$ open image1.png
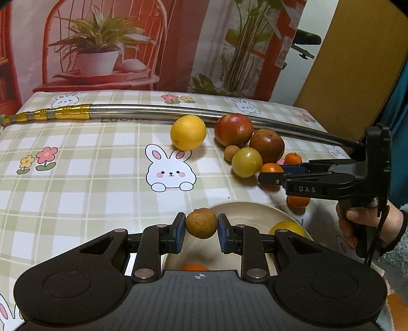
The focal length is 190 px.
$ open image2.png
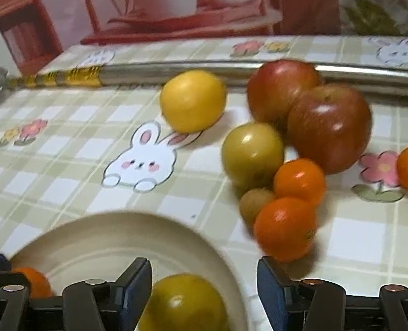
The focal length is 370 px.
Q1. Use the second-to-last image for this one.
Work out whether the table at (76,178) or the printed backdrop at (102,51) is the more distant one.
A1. The printed backdrop.

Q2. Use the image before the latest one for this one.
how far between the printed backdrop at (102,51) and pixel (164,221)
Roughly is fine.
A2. ~560 mm.

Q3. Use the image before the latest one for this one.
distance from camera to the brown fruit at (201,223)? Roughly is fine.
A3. ~141 mm.

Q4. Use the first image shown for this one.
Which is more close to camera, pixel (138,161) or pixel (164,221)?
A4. Pixel (164,221).

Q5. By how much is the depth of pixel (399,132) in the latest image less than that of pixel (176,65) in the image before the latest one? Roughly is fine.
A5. 298 mm.

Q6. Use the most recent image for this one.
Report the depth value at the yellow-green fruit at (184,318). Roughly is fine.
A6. ~163 mm.

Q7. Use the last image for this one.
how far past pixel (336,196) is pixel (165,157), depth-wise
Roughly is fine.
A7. ~84 mm.

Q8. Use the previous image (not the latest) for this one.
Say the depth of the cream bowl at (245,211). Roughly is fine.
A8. ~229 mm.

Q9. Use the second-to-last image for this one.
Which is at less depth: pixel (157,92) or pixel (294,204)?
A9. Pixel (294,204).

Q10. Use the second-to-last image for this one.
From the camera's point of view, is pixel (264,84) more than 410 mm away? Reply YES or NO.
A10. YES.

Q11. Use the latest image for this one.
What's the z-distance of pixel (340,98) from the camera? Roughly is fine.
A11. ~245 mm.

